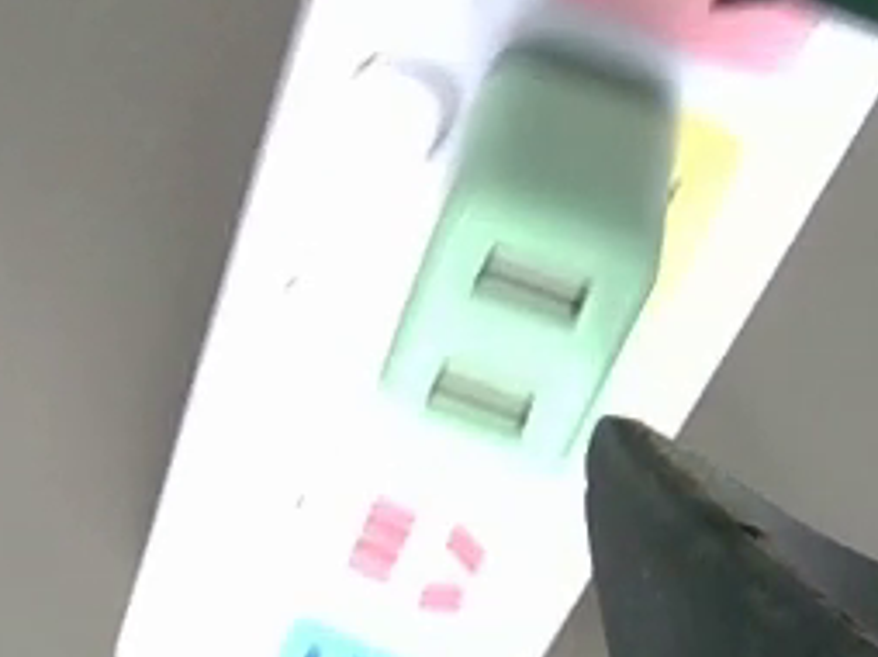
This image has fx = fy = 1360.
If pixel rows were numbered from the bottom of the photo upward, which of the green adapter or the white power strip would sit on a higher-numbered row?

the green adapter

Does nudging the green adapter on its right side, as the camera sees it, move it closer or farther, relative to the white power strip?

closer

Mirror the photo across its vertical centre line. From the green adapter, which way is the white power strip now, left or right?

right

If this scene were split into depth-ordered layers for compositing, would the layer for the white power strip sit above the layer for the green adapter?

no

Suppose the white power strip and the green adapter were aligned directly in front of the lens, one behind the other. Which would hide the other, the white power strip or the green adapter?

the green adapter

